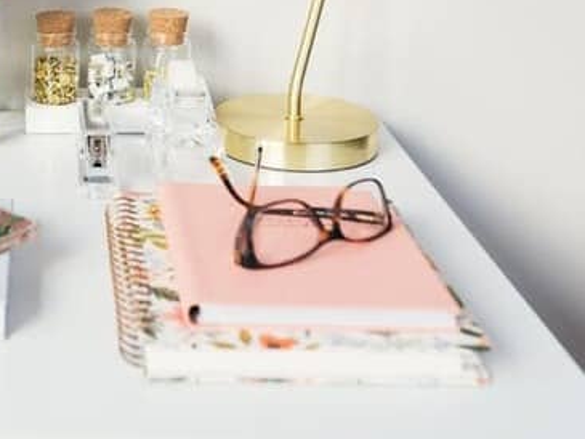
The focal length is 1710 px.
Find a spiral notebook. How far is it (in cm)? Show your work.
Location: (260, 345)
Opposite edges: (112, 284), (481, 383)
Apparent size = √((481 − 112)² + (383 − 284)²) = 382 px
Physical size ≈ 23.6 cm
Depth = focal length × physical size / apparent size = 1710 × 23.6 / 382 = 105.6 cm
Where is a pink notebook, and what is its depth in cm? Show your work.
Location: (300, 284)
Opposite edges: (169, 242), (460, 306)
Apparent size = √((460 − 169)² + (306 − 242)²) = 298 px
Physical size ≈ 19.2 cm
Depth = focal length × physical size / apparent size = 1710 × 19.2 / 298 = 110.2 cm
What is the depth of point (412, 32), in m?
1.567
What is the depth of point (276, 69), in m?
1.572
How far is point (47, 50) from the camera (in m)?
1.479
